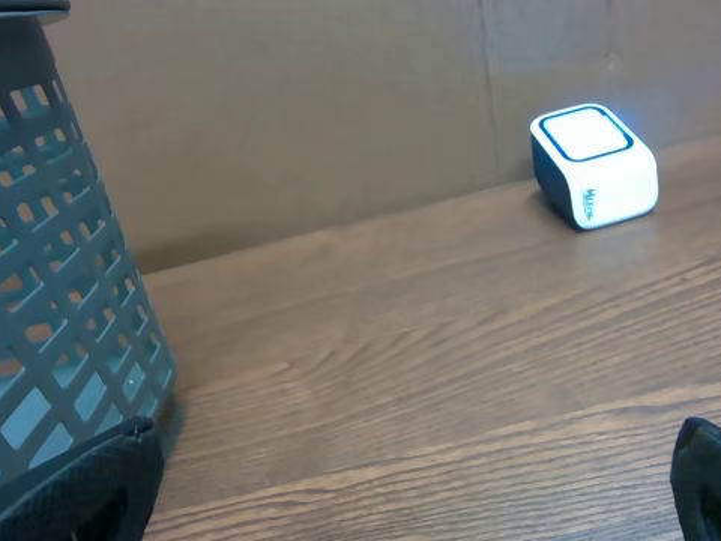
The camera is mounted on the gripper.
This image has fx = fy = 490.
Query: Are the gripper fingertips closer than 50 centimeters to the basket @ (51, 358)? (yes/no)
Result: Yes
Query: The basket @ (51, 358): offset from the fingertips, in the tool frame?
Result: Left 16.7 centimeters, down 6.4 centimeters, forward 11.4 centimeters
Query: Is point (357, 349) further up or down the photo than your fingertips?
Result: Up
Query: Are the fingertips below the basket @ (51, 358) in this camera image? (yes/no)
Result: Yes
